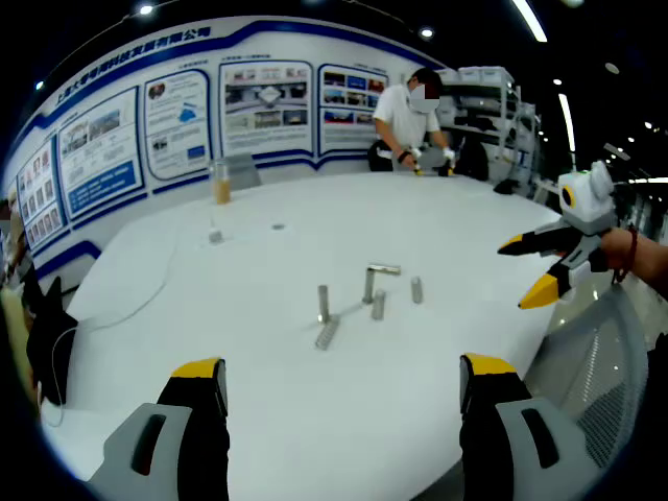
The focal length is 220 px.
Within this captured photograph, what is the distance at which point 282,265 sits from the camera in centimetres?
41.7

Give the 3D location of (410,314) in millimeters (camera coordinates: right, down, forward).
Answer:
(104, 86, 304)

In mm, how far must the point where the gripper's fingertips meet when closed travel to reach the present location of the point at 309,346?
159

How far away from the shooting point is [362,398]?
0.197m

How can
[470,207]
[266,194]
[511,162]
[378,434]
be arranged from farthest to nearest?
[511,162] → [266,194] → [470,207] → [378,434]

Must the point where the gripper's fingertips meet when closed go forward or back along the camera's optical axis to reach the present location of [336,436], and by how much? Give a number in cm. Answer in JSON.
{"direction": "forward", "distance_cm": 4.4}

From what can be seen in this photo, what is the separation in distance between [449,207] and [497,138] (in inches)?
73.08

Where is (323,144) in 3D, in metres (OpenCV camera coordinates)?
(-0.177, -1.223, 2.221)

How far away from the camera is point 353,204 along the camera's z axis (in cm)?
74.1

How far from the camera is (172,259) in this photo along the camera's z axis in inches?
17.03

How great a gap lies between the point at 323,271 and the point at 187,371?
0.327 meters

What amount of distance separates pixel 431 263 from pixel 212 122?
2158 millimetres

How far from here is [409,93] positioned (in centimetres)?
121.3

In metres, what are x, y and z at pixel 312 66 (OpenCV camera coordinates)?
(-0.277, -1.981, 1.677)

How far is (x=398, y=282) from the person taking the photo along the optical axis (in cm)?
37.0

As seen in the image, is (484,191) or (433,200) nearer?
(433,200)

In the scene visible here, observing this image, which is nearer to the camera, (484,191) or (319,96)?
(484,191)

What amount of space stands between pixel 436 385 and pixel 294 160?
2.350 meters

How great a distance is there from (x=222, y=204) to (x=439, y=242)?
2.597ft

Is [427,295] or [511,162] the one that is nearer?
[427,295]

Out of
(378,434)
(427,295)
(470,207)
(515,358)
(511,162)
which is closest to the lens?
(378,434)

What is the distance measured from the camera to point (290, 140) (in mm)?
2027

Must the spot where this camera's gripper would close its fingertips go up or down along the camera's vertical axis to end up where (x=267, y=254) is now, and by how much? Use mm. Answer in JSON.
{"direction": "up", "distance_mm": 62}

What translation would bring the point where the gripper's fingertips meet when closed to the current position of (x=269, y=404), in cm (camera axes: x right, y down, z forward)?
(-7.6, 9.8, 7.1)

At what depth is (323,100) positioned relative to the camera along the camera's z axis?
1951 mm

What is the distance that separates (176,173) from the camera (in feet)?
5.195

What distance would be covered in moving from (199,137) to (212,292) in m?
1.986
